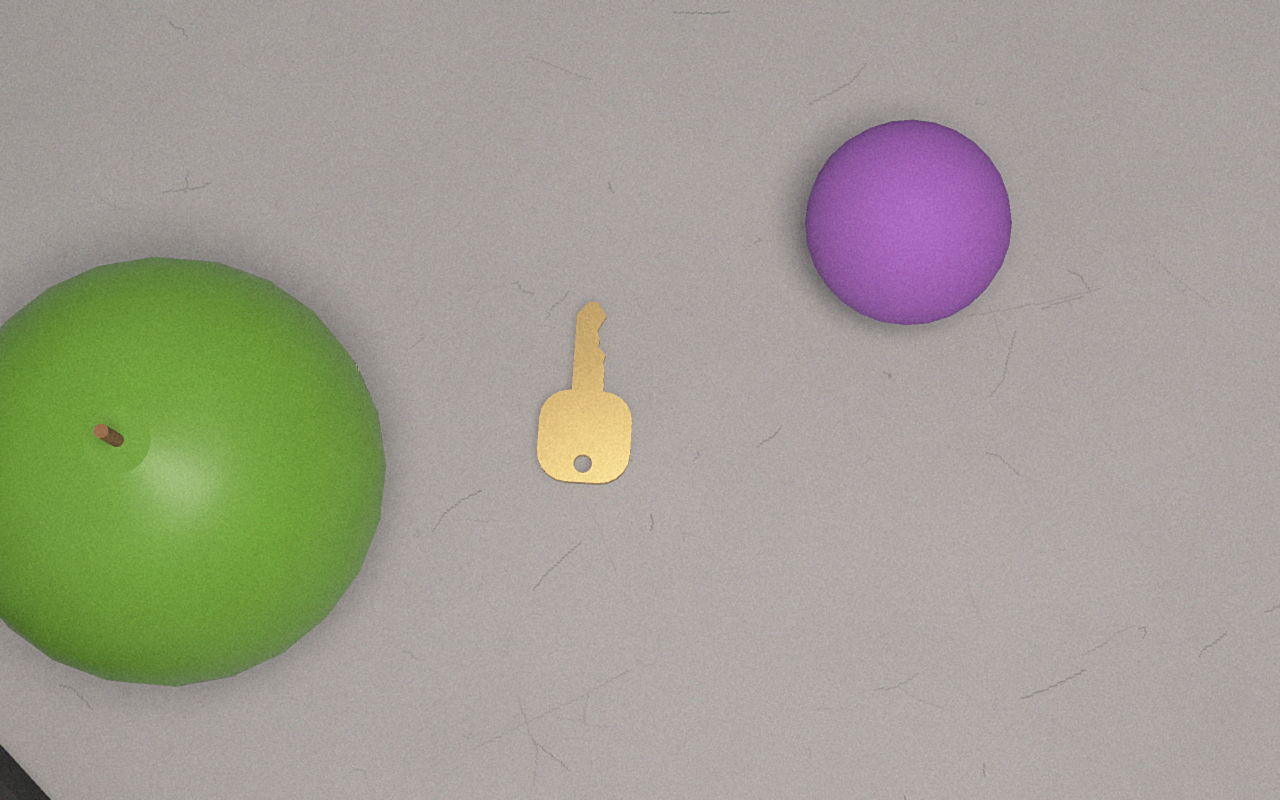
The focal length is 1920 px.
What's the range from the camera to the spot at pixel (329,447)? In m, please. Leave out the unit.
0.354
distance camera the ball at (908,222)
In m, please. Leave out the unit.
0.381
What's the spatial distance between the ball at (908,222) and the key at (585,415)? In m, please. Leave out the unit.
0.082
